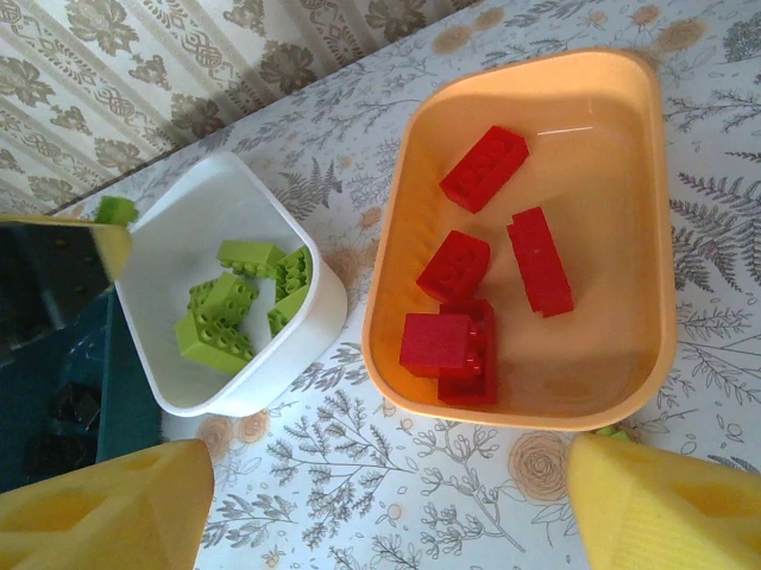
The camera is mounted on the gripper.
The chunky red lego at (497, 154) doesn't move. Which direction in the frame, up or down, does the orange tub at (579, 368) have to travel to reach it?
up

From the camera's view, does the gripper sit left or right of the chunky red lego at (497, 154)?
left

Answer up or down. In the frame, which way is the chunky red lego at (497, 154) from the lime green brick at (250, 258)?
up

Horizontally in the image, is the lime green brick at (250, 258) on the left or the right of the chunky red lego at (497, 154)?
left

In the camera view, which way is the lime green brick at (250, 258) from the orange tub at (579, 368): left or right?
left

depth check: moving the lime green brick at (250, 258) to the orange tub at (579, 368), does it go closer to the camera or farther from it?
closer

